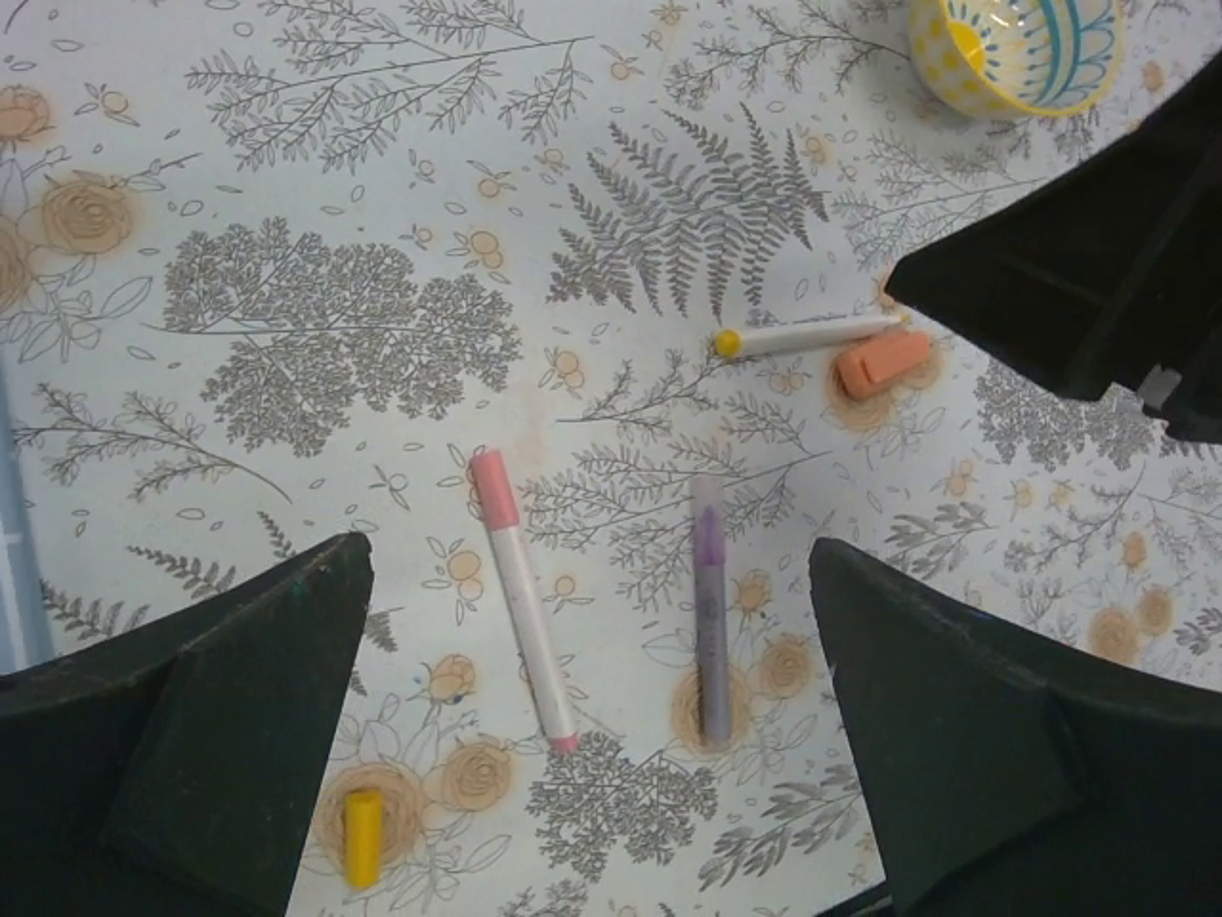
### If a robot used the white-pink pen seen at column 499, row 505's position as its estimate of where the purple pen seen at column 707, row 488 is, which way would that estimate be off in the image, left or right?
left

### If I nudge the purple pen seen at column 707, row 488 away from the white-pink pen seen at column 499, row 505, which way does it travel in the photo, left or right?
right

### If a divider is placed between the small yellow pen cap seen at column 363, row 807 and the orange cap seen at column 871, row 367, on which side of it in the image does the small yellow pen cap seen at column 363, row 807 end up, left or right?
left

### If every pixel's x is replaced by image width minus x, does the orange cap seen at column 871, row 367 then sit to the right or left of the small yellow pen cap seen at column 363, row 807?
left

